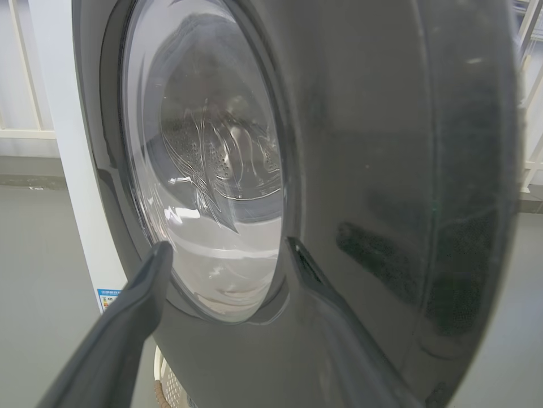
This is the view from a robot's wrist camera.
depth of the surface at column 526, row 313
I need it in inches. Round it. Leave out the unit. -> 33
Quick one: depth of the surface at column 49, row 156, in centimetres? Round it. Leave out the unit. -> 122
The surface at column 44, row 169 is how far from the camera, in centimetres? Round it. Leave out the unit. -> 112
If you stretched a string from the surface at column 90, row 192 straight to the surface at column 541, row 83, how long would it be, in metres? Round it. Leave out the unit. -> 1.70
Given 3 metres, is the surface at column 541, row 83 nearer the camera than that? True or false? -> true
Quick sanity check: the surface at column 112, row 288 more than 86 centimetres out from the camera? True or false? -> false
